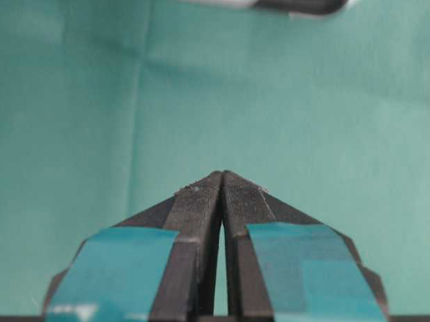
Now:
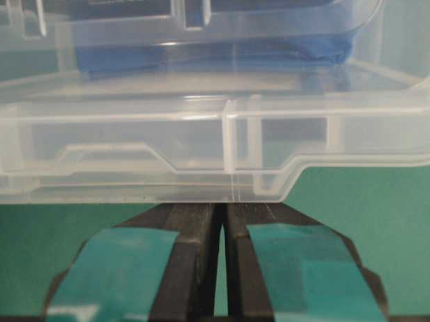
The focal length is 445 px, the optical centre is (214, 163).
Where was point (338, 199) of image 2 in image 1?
[290, 128]
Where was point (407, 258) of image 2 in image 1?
[346, 197]
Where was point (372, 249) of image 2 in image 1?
[314, 183]
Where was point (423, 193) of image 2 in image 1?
[370, 134]
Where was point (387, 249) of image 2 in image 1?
[328, 184]
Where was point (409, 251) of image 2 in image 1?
[349, 189]
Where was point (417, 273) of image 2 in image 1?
[353, 213]
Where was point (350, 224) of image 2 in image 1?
[298, 155]
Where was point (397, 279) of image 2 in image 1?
[333, 217]
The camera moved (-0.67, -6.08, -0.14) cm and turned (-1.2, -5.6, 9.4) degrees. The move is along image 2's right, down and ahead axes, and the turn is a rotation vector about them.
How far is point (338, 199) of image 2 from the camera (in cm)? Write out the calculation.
Same point in image 1: (290, 128)
Lens distortion: small
With the camera's turn undone = (290, 128) rotated by (1.2, 5.6, -9.4) degrees = (328, 102)
Parallax in y = 102 - 199 = -97 px
Pixels from centre = 102 - 163 = -61 px
Depth = (focal length · move down - pixels from centre · move ahead) / parallax = (445 · (-6.08) - (-61) · (-0.14)) / (-97) = (-2705.6 - 8.54) / (-97) = -2714.14 / (-97) = 28.0 cm
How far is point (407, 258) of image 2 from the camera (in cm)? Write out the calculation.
Same point in image 1: (346, 197)
Lens distortion: small
With the camera's turn undone = (346, 197) rotated by (1.2, 5.6, -9.4) degrees = (398, 162)
Parallax in y = 162 - 258 = -96 px
Pixels from centre = 162 - 163 = -1 px
Depth = (focal length · move down - pixels from centre · move ahead) / parallax = (445 · (-6.08) - (-1) · (-0.14)) / (-96) = (-2705.6 - 0.14) / (-96) = -2705.74 / (-96) = 28.2 cm
